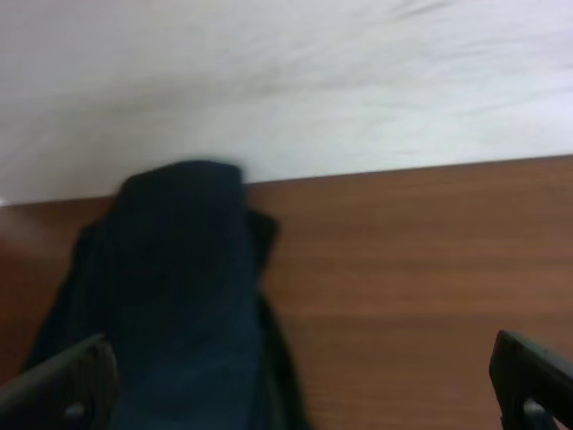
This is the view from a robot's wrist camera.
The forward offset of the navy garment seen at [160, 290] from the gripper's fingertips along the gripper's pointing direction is 19.3 cm.
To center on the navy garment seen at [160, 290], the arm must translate left.
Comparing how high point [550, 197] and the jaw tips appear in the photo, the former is higher.
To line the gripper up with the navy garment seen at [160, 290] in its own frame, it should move 12.3 cm to the left and 12.7 cm down.
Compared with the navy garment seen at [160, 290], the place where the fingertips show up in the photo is lower.
